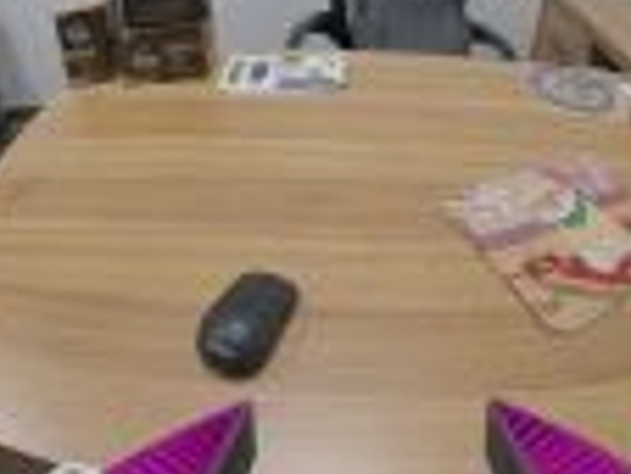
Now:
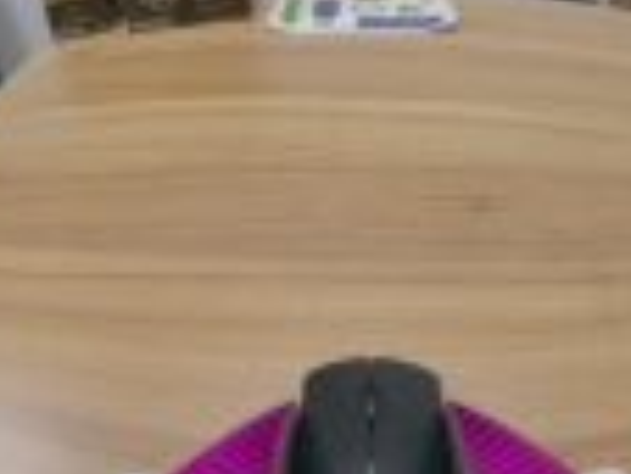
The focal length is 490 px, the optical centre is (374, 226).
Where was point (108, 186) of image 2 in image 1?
[118, 187]
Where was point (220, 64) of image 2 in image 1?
[185, 113]
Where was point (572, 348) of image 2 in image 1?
[346, 269]
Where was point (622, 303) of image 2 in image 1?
[385, 250]
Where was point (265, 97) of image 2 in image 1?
[210, 137]
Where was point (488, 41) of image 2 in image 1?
[362, 96]
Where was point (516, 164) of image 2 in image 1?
[347, 177]
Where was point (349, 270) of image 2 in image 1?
[240, 229]
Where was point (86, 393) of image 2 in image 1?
[105, 284]
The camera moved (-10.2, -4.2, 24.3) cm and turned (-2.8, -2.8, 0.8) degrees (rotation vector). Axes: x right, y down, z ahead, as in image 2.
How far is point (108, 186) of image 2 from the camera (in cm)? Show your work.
In image 1: (118, 187)
Lens distortion: too large to triangulate
Depth by eye ≈ 30.1 cm
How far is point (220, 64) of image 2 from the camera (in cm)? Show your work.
In image 1: (185, 113)
Lens distortion: too large to triangulate
Depth by eye ≈ 42.1 cm
